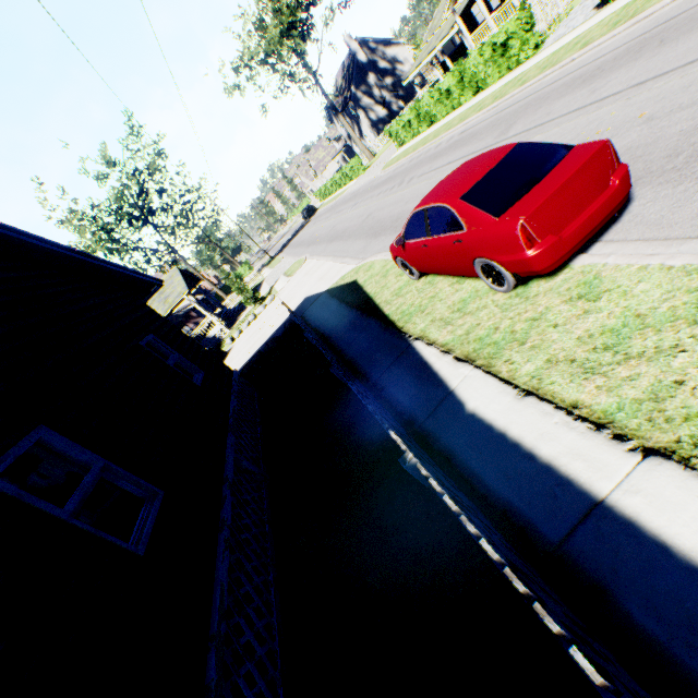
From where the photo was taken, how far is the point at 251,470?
269 inches

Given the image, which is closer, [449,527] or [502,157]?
[449,527]

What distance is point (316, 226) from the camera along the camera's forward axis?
1438 inches

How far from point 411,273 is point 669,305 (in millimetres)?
5193

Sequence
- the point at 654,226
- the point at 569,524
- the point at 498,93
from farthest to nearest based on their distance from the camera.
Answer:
the point at 498,93 > the point at 654,226 > the point at 569,524

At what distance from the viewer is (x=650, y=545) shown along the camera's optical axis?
7.78 feet

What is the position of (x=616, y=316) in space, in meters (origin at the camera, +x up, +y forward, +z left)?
(0.34, 3.73, -2.86)

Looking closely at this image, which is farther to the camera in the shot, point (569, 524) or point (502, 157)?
point (502, 157)

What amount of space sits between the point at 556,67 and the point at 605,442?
571 inches

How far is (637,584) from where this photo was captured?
7.53 ft

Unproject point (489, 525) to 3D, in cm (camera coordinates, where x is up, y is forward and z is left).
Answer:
(-147, 291, -117)

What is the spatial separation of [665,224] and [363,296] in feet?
22.5

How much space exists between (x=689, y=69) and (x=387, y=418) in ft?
26.8

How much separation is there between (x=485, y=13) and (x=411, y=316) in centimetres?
3211

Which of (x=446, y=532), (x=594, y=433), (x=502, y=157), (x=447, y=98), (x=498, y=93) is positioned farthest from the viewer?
(x=447, y=98)

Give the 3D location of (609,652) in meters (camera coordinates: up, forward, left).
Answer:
(-1.79, 2.05, -1.53)

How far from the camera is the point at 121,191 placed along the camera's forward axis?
34188 mm

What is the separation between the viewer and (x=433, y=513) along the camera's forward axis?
3.85 metres

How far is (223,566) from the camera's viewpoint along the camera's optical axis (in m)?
4.11

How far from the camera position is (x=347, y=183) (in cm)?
4416

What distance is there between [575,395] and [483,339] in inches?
67.1

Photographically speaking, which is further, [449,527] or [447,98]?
[447,98]

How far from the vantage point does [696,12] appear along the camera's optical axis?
7398mm
